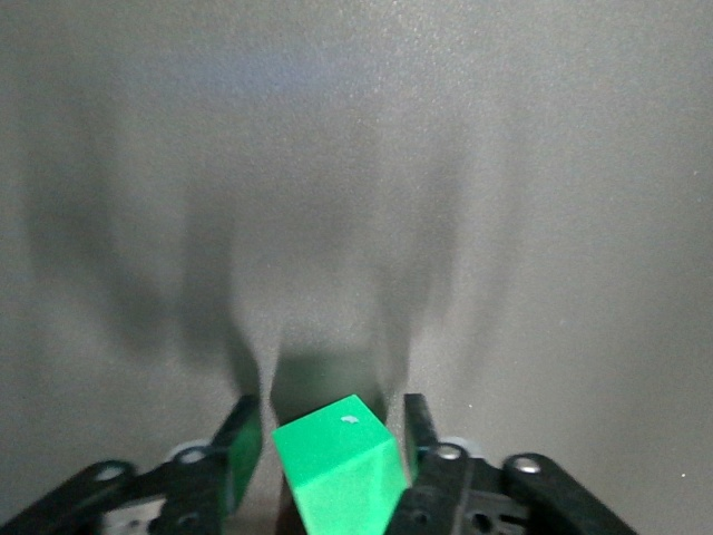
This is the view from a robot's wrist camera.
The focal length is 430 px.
Query: Fingertips to the green cube at (340, 457), what's the distance? Tell me briefly.
Result: From the end effector fingertips to the green cube at (340, 457) it is 1.3 in.
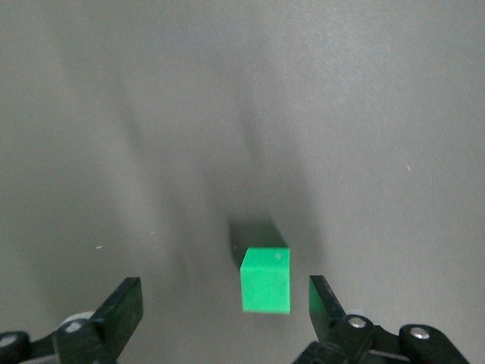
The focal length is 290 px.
Query: Fingertips to the green cube at (265, 268), what's the distance? Tell me briefly.
Result: From the end effector fingertips to the green cube at (265, 268) it is 2.0 in.
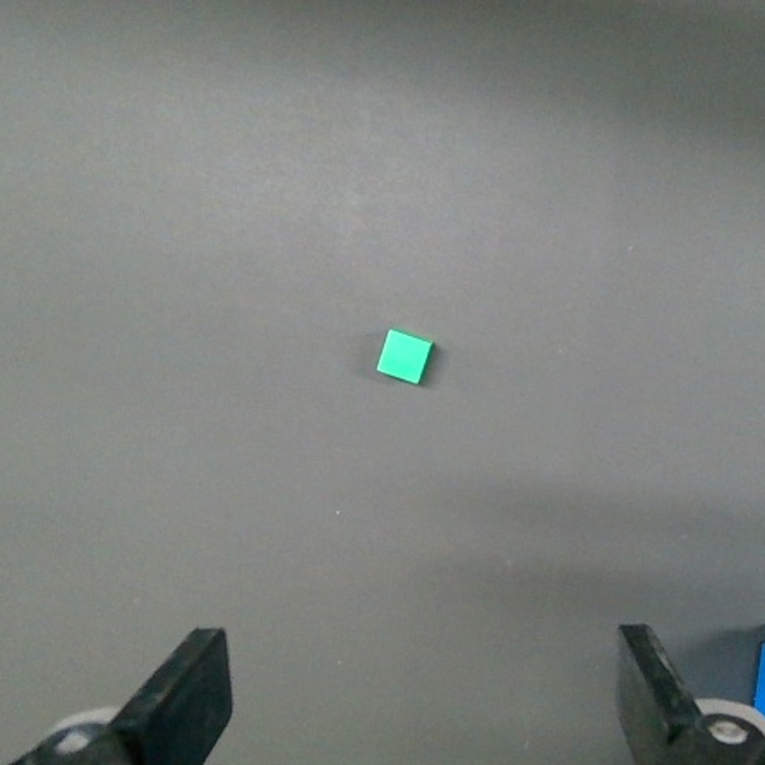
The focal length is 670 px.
Query: Fingertips to the green cube at (405, 352), what's the distance? Tell me briefly.
Result: From the end effector fingertips to the green cube at (405, 352) it is 15.7 in.
